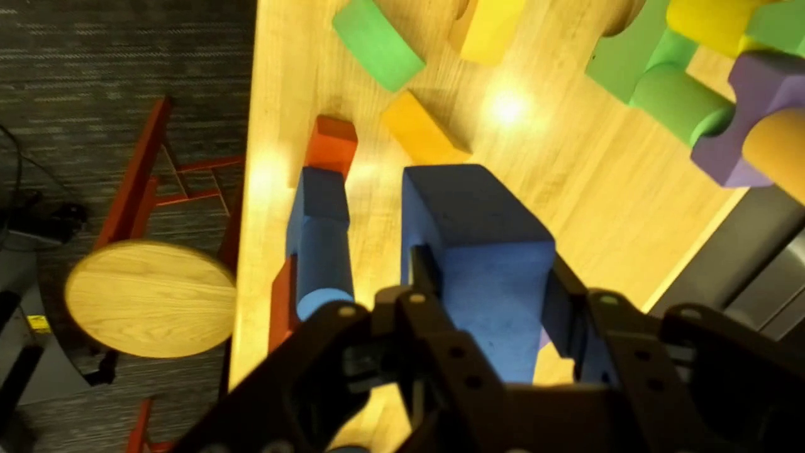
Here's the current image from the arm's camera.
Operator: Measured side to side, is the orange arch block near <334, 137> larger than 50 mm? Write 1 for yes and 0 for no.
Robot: 0
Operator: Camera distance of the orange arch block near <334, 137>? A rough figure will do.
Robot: approximately 0.39 m
